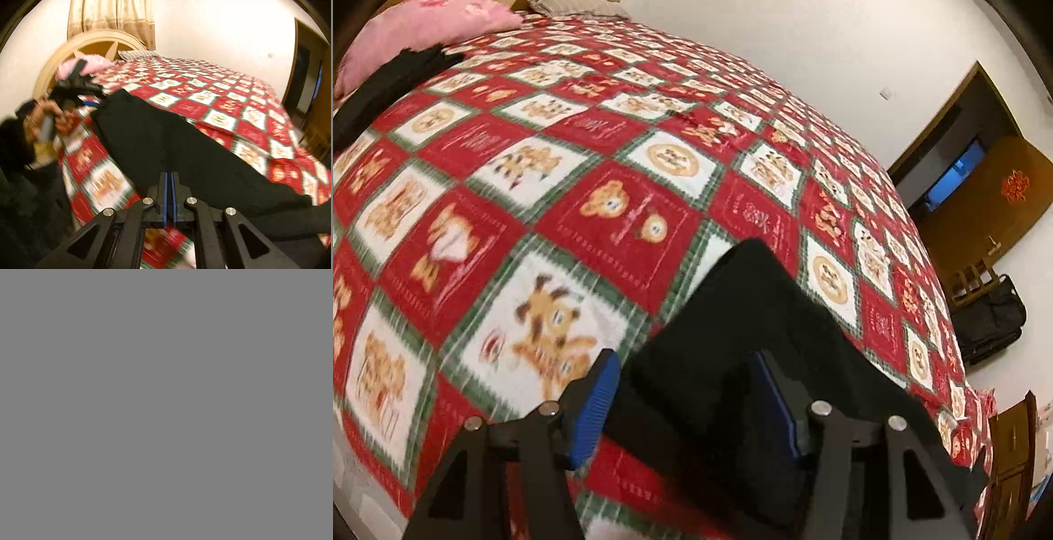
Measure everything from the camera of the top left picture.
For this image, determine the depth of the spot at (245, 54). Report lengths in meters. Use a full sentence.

From the viewpoint of this photo, the spot at (245, 54) is 1.346 m away.

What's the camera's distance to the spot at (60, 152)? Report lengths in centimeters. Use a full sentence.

Measured from the camera, the spot at (60, 152) is 22.1 cm away.

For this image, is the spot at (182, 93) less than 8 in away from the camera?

nope

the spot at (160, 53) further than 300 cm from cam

nope

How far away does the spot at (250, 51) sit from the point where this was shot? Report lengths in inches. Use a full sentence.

Relative to the camera, the spot at (250, 51) sits at a depth of 49.9 in.

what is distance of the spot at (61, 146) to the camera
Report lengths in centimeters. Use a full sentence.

From the viewpoint of this photo, the spot at (61, 146) is 23.5 cm away.

